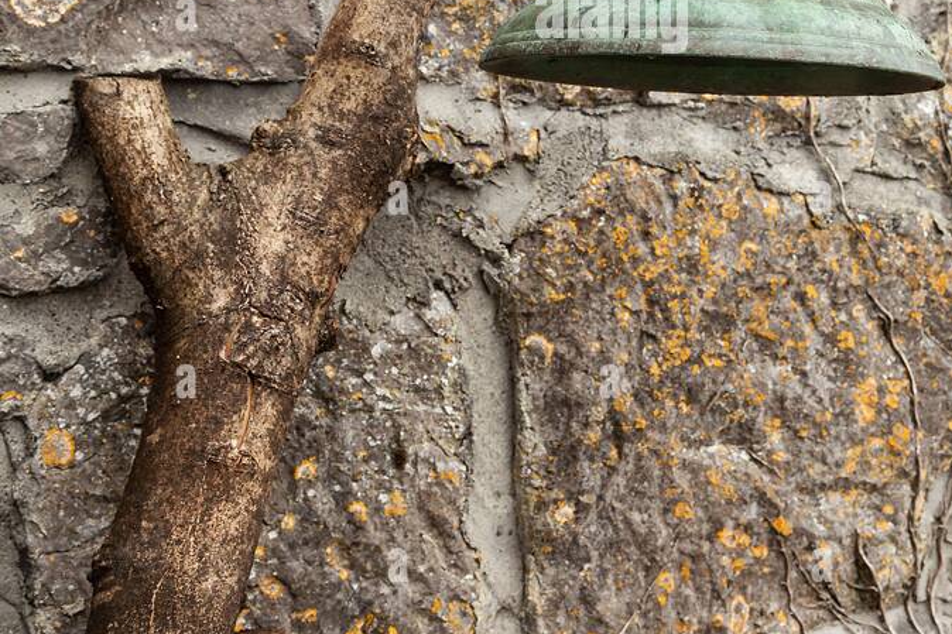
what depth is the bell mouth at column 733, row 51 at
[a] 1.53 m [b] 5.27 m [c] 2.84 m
a
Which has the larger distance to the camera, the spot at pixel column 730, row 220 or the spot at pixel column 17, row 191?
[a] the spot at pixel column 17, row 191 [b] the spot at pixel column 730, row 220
b
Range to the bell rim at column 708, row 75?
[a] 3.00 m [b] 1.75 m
b
